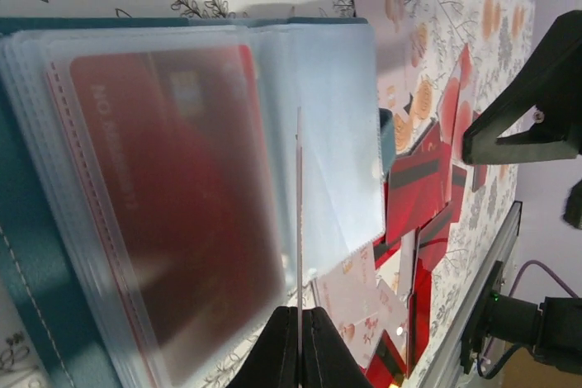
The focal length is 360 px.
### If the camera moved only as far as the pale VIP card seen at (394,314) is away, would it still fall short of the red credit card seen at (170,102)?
No.

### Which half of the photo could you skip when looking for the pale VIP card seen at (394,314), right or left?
Left.

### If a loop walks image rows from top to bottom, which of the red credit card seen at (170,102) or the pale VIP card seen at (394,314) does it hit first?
The red credit card.

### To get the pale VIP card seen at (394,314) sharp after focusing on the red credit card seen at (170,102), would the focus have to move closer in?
No.

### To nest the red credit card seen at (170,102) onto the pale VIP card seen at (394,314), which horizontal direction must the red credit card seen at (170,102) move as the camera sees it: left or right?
Right.

